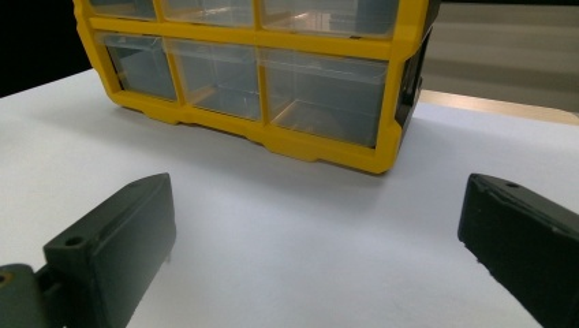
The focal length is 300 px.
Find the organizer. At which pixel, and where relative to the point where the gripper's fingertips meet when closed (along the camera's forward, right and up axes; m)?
(260, 75), offset (0.171, -0.036, 0.090)

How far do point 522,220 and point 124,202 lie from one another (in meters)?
0.096

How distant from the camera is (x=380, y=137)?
25.2cm

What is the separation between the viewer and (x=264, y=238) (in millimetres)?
222

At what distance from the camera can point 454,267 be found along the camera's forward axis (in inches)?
7.76

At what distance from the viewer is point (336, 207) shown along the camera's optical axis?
0.811 ft

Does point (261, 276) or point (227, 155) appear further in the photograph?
point (227, 155)

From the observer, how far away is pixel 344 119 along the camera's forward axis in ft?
0.911

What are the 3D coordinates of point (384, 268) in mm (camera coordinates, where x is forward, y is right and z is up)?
(198, 64, -70)

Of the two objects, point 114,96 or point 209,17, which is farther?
point 114,96

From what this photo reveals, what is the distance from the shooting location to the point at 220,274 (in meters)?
0.199

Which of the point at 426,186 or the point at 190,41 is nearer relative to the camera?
the point at 426,186

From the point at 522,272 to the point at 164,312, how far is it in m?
0.182

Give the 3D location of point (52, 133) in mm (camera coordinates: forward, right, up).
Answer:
(368, -296, 38)

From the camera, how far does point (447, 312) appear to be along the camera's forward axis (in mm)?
173

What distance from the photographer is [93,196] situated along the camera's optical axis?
0.268 meters

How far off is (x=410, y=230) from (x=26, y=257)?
28.3cm

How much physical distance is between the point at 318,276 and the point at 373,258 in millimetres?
41
